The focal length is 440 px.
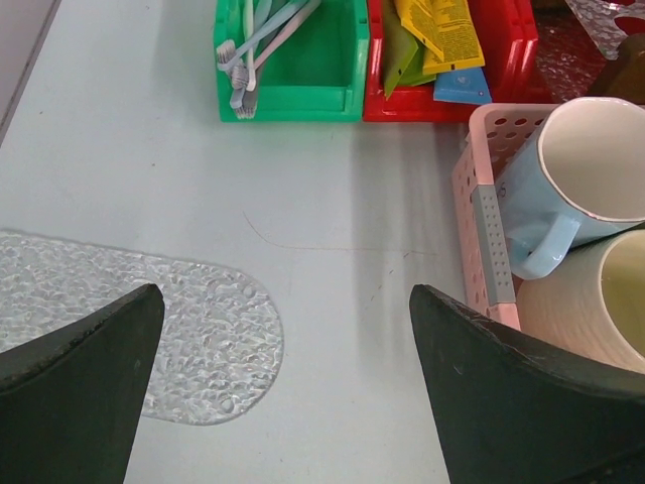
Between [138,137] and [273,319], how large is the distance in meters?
0.208

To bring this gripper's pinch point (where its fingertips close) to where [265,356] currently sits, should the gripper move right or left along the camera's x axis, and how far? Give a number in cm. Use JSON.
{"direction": "left", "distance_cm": 3.0}

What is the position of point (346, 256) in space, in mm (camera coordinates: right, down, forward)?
(19, 12, 358)

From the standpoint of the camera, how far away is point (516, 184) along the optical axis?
296 millimetres

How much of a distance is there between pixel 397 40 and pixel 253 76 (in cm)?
11.8

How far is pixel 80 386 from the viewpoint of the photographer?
0.088 metres

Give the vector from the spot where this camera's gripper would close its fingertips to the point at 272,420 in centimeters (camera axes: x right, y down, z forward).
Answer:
(-2.3, 10.9, 15.9)

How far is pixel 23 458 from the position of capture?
69mm

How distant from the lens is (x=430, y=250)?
365 mm

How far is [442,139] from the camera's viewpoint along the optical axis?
406 mm

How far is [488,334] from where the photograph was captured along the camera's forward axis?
0.100 meters

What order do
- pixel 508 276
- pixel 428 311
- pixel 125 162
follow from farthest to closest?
pixel 125 162 > pixel 508 276 > pixel 428 311

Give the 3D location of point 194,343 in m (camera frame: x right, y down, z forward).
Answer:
(-0.098, 0.077, 0.322)

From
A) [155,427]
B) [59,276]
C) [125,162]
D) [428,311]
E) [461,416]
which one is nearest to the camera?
[461,416]

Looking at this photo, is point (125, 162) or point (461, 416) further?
point (125, 162)

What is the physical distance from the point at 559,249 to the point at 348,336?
15.4 cm

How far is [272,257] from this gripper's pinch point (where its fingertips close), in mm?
206

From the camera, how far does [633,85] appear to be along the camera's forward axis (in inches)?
12.31

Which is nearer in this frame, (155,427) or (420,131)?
(155,427)

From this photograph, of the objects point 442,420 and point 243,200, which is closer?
point 442,420

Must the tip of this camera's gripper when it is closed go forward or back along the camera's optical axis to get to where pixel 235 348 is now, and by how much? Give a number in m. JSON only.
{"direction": "forward", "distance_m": 0.175}

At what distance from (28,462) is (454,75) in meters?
0.373

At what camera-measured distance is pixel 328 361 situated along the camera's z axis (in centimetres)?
32.7

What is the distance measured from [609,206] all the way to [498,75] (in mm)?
146

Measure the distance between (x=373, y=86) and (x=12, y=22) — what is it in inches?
15.04

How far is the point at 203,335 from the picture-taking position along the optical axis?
32.5cm

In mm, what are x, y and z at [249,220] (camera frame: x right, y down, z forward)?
(-62, -18, 363)
